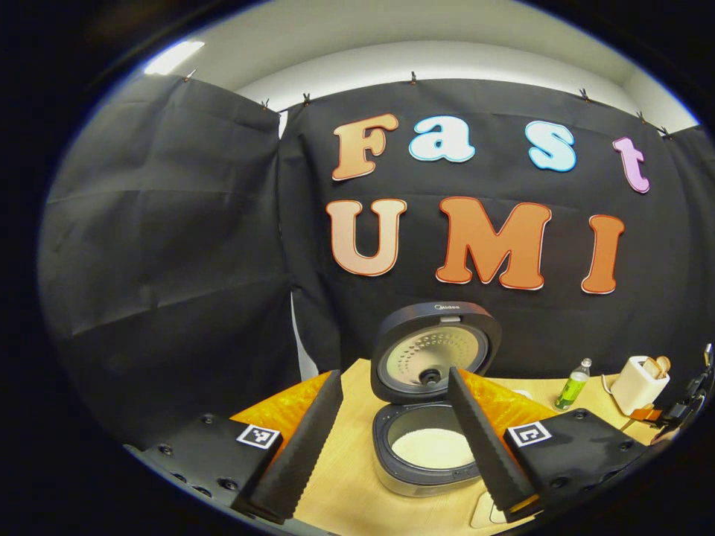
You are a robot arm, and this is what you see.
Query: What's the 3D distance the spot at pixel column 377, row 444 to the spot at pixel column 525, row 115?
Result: Going straight from the spot at pixel column 377, row 444 to the spot at pixel column 525, row 115 covers 115.7 centimeters.
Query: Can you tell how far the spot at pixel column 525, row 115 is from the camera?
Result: From the viewpoint of this photo, the spot at pixel column 525, row 115 is 52.6 centimeters away.
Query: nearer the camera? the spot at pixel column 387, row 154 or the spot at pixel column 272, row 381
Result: Out of the spot at pixel column 387, row 154 and the spot at pixel column 272, row 381, closest to the camera is the spot at pixel column 387, row 154.
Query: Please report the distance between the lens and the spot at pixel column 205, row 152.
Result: Along the camera's viewing axis, the spot at pixel column 205, row 152 is 68.2 centimeters out.
